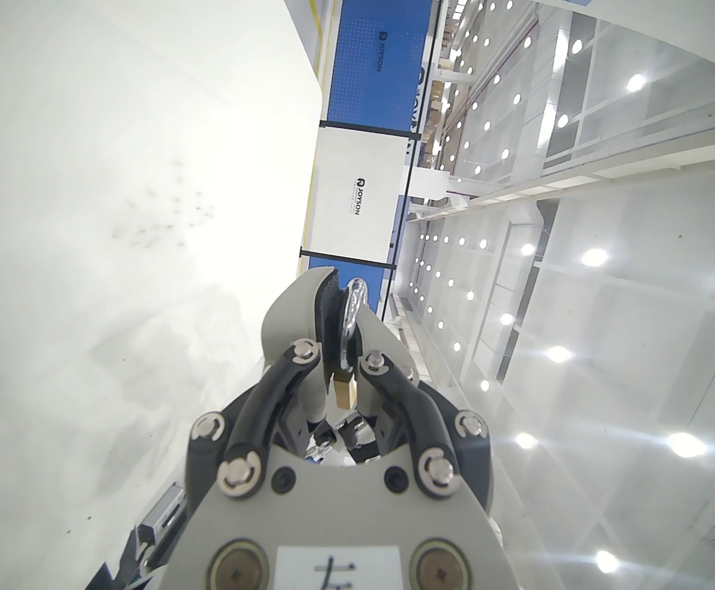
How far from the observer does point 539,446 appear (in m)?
7.045

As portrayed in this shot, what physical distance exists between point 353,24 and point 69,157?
3513mm

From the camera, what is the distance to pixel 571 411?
668.8 cm

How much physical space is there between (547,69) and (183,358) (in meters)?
11.893

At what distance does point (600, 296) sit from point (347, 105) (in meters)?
7.784

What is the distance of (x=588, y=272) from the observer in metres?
6.907

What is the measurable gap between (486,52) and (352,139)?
12078 mm

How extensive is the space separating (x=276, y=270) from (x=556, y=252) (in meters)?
9.891

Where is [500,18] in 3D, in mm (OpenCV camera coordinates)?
(5701, -10422, 9032)

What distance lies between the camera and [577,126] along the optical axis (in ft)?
23.058

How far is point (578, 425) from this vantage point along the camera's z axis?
646.5 cm

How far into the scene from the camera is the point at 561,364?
7164 millimetres

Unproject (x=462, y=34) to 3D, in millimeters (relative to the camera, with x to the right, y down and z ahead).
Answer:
(4788, -10985, 10414)

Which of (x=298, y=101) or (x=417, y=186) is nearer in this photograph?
(x=298, y=101)

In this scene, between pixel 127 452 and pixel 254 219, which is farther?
pixel 254 219

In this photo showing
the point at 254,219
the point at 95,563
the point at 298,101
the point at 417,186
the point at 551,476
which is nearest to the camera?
the point at 95,563

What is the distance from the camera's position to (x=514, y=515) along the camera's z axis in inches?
270.78

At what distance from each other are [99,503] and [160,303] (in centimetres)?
18.1

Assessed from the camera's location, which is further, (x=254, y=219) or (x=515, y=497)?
(x=515, y=497)

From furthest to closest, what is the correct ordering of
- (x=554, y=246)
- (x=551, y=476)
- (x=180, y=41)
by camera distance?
1. (x=554, y=246)
2. (x=551, y=476)
3. (x=180, y=41)

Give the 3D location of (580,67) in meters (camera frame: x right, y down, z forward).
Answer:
(6.532, -6.431, 6.716)

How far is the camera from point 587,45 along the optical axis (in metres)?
6.304

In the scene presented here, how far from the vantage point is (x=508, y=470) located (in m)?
7.655
